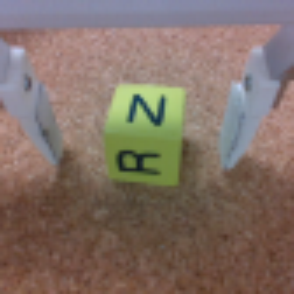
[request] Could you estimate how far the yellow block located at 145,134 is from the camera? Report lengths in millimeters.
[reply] Its depth is about 157 millimeters.
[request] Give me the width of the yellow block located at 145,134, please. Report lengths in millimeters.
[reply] About 32 millimeters, judging by the image.
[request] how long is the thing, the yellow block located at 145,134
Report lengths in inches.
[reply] Around 1.8 inches long.
